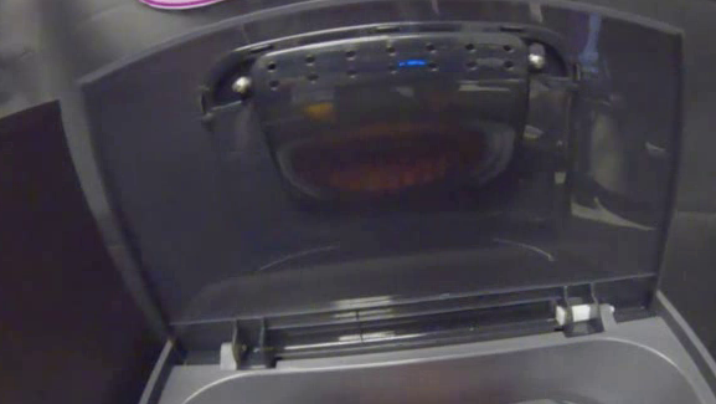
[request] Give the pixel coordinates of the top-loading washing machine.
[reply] (446, 394)
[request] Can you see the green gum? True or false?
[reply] false
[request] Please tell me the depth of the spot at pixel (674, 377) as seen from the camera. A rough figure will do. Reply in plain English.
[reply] Close to 17 cm.
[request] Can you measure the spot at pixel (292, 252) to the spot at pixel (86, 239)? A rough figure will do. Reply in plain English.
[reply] Approximately 13 cm.
